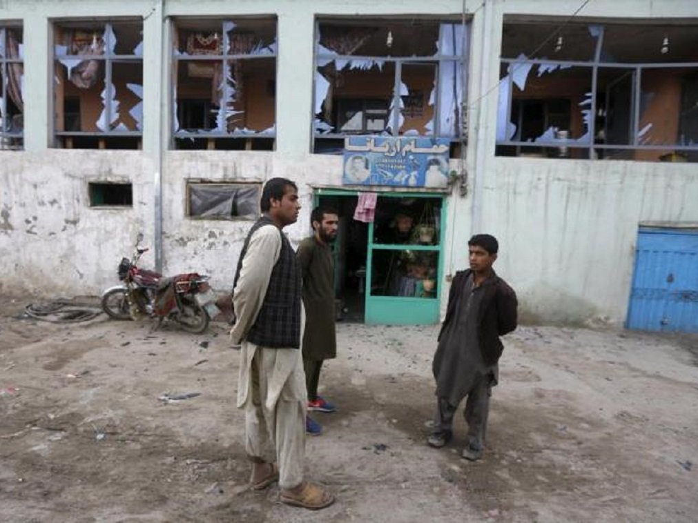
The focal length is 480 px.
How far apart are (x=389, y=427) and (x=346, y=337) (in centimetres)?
316

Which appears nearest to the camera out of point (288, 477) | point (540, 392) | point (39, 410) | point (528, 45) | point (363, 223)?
point (288, 477)

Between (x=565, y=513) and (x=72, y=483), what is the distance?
10.0 feet

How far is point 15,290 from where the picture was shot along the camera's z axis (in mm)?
8764

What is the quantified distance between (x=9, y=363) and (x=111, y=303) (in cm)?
216

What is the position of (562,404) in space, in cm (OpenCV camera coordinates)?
(213, 143, 475)

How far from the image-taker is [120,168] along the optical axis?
27.6 ft

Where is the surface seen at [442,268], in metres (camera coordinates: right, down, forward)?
(1.57, 0.11, 7.93)

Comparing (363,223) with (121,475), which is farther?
(363,223)

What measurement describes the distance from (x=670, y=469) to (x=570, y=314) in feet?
15.6

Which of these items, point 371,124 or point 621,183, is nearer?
point 621,183

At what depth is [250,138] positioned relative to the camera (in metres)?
8.56

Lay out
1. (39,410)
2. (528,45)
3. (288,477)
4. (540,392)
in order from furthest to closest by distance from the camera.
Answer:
(528,45), (540,392), (39,410), (288,477)

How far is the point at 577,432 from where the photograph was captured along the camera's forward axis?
4.07 m

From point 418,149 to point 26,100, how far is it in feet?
23.5

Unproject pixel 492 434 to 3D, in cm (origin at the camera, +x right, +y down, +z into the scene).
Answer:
(118, 143, 392)

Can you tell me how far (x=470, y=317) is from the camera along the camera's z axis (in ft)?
10.9

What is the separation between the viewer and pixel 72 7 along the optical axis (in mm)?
8386

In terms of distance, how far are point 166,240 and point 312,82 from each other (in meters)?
3.72

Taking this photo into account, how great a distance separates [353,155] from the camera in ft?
25.6

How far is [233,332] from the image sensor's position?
2.59 m

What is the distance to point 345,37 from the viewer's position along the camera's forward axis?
845 centimetres

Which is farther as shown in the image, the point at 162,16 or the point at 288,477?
the point at 162,16
